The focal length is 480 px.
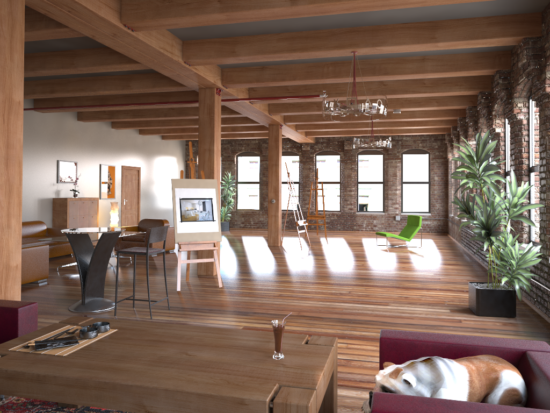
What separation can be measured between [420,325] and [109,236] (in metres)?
3.61

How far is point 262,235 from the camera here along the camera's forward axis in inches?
588

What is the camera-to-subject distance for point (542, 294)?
17.7ft

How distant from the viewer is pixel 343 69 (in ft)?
23.9

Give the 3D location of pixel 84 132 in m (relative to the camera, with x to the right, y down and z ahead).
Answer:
(-4.87, -1.32, 12.13)

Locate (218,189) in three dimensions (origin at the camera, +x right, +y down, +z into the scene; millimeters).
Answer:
(-948, 85, 7959)

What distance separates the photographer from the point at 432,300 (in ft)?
20.0

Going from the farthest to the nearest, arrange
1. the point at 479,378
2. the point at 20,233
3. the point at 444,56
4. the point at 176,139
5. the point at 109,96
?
the point at 176,139, the point at 109,96, the point at 444,56, the point at 20,233, the point at 479,378

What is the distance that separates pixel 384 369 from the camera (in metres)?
2.18

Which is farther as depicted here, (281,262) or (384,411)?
(281,262)

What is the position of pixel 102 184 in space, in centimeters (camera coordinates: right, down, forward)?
(-465, -1, 1286)

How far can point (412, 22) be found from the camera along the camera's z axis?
5.63 metres

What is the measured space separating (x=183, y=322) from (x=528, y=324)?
143 inches

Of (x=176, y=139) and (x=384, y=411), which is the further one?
(x=176, y=139)

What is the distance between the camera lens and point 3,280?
3619mm

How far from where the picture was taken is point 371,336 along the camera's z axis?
14.9ft

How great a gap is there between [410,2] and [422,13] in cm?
109

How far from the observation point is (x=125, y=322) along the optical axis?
9.82ft

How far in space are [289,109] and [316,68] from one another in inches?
123

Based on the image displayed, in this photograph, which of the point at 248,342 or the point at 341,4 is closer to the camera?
the point at 248,342

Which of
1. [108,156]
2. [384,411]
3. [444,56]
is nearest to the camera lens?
[384,411]

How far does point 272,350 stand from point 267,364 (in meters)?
0.20

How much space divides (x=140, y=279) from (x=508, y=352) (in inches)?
238
